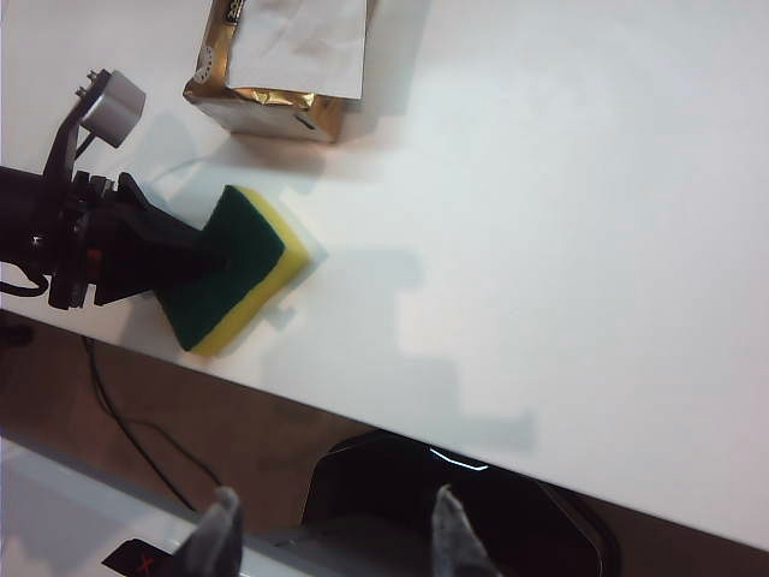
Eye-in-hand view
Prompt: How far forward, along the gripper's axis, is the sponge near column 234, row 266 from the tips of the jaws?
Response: 25.7 cm

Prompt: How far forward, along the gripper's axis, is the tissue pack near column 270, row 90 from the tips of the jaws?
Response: 29.3 cm

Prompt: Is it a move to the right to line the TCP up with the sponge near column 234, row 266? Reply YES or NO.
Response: NO

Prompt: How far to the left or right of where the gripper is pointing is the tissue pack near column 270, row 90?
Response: left: 7.3 cm

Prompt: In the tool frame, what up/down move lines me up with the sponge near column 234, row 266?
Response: down: 9.9 cm

